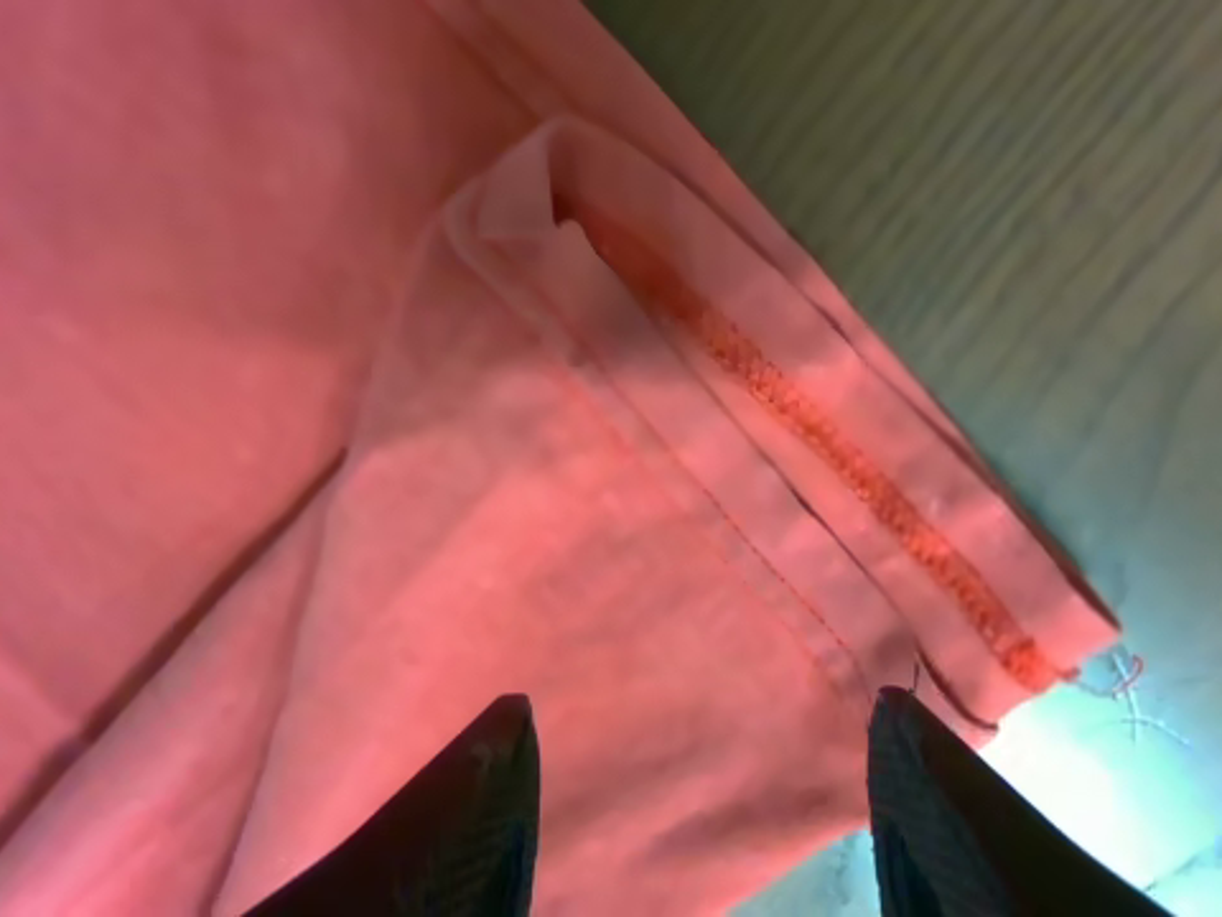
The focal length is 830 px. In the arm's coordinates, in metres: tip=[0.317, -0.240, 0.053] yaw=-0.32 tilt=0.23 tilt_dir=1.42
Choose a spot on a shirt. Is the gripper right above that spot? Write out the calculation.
Shirt: at (655, 434)
Spot straight below the gripper: (712, 568)
Gap right in the picture ≈ -0.011 m
Gap up in the picture ≈ 0.026 m
Picture right, in the arm's axes = (cos(yaw), sin(yaw)) = (cos(-0.32), sin(-0.32)) = (0.949, -0.315)
Picture up, in the arm's axes = (-sin(yaw), cos(yaw)) = (0.315, 0.949)
Move = gap right × picture right + gap up × picture up = -0.011 × (0.949, -0.315) + 0.026 × (0.315, 0.949) = (-0.002, 0.028) m
Target = tip + move = (0.317, -0.240) + (-0.002, 0.028) = (0.315, -0.212) m
Length of the move = √((-0.002)² + 0.028²) = 0.028 m
Lined up (within 0.02 m)? 0.028 ≥ 0.02, so no
